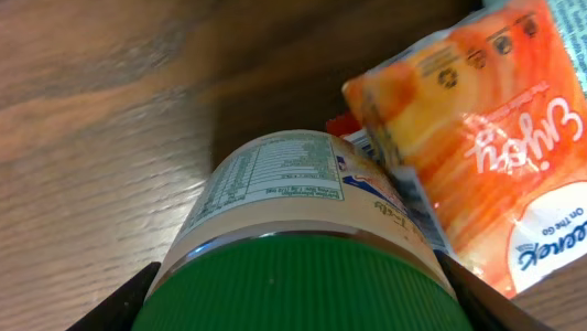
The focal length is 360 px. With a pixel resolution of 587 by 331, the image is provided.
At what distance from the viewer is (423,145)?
9.1cm

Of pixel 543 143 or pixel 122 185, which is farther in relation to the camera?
pixel 122 185

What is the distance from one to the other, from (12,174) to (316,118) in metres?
0.109

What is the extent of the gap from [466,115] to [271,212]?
0.055 metres

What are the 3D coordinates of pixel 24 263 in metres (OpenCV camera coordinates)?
(-0.102, 0.037, 0.134)

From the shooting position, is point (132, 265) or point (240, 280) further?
point (132, 265)

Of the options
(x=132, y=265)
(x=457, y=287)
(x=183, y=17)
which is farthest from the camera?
(x=132, y=265)

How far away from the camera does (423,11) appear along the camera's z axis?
0.115 metres

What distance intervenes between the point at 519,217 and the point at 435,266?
0.039 m

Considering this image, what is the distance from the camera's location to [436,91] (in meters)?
0.089

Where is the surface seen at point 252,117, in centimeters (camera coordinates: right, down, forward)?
(-1.4, -1.6, 12.2)

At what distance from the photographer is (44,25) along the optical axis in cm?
11.2

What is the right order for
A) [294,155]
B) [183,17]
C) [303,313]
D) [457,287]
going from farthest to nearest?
[183,17] > [294,155] > [457,287] > [303,313]

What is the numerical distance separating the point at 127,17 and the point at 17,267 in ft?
0.338

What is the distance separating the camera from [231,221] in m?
0.070

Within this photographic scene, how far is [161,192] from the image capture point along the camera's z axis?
12.8 centimetres

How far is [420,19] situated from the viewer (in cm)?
11.5

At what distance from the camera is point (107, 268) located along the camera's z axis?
0.135m

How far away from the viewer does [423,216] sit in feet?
0.318

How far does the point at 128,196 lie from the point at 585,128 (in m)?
0.141

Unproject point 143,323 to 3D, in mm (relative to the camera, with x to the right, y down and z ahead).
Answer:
(-25, 26, 59)

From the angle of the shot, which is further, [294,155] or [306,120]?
[306,120]

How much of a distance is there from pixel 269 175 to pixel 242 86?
0.047 m
